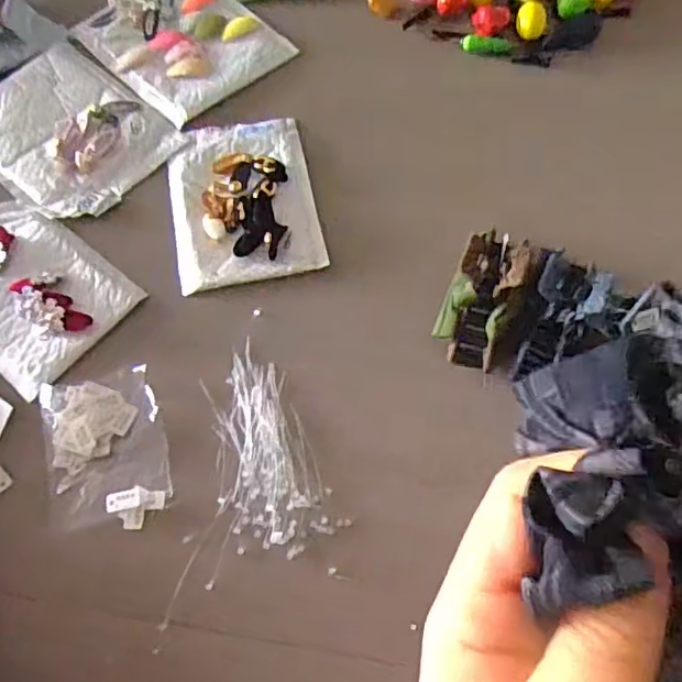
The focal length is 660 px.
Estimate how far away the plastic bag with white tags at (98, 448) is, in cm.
48.8
